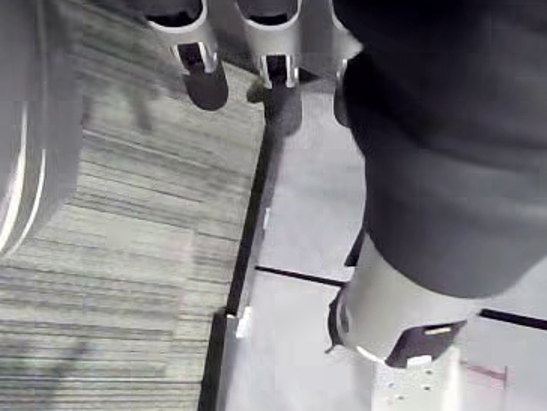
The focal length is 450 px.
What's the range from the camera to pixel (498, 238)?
Roughly 5.8 cm.
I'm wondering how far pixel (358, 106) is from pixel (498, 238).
2.6 cm
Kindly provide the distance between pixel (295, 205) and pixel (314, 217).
It comes to 5.2 cm.
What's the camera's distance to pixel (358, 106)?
Roughly 5.9 cm from the viewpoint.
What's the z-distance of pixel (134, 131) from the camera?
It's roughly 61.0 cm from the lens.
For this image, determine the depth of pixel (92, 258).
Depth: 58.8 cm.
